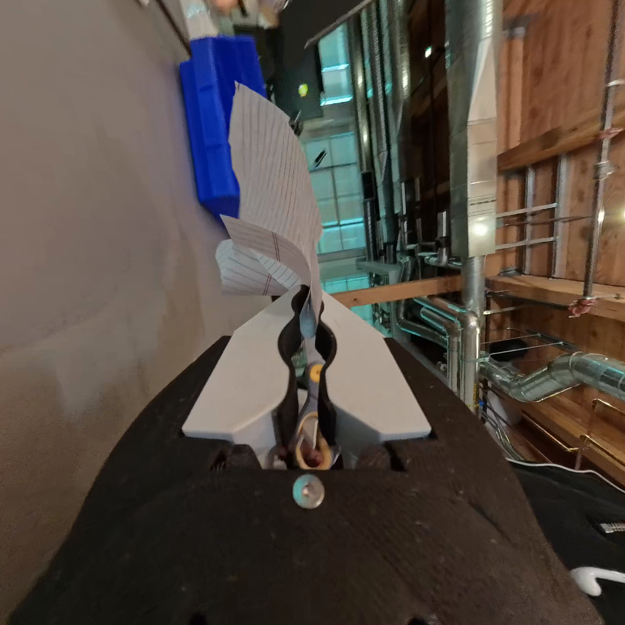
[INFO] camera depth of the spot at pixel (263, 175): 10 cm.
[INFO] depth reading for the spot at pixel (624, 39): 178 cm.
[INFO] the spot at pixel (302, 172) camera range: 10 cm.
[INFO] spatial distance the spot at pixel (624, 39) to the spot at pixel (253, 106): 324 cm.
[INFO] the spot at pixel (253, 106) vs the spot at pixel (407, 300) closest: The spot at pixel (253, 106).
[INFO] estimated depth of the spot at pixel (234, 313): 41 cm.
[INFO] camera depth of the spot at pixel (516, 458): 264 cm.
